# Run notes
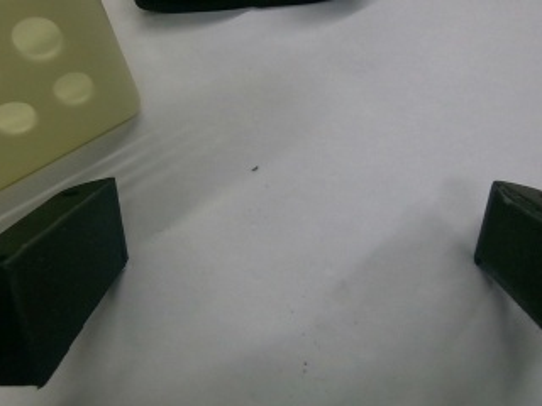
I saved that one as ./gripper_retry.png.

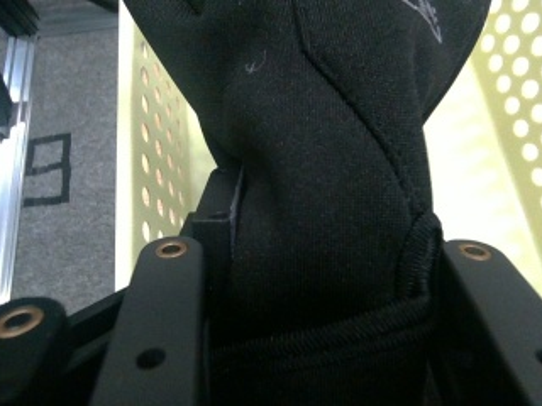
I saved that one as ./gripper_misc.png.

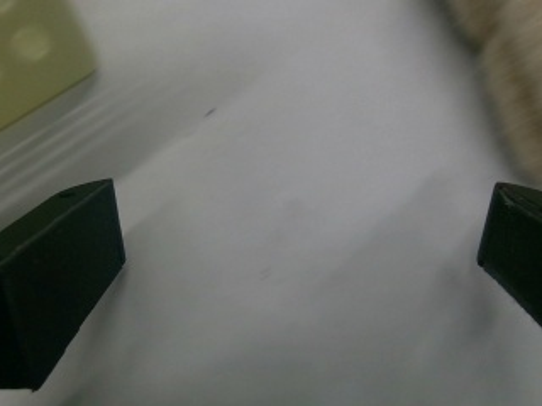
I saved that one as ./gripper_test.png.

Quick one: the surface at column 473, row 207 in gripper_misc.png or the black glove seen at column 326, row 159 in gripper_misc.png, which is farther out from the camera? The surface at column 473, row 207 in gripper_misc.png.
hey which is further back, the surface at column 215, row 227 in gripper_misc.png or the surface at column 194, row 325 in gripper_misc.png The surface at column 215, row 227 in gripper_misc.png.
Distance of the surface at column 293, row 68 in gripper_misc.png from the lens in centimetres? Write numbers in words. Eight centimetres.
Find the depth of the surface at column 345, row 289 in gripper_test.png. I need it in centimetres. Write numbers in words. Ten centimetres.
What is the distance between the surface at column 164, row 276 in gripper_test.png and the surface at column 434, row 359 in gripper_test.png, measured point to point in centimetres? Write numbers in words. Seven centimetres.
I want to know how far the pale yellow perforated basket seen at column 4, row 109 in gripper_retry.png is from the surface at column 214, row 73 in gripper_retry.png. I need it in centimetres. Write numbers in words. Six centimetres.
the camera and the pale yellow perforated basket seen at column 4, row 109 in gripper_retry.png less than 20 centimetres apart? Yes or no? Yes.
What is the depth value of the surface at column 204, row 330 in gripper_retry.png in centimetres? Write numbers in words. Nine centimetres.
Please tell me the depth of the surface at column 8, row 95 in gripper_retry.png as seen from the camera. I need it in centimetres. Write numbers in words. Eight centimetres.
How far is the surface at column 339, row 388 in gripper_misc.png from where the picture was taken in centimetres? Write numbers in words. Seven centimetres.
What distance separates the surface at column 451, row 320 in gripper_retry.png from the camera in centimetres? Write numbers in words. Nine centimetres.
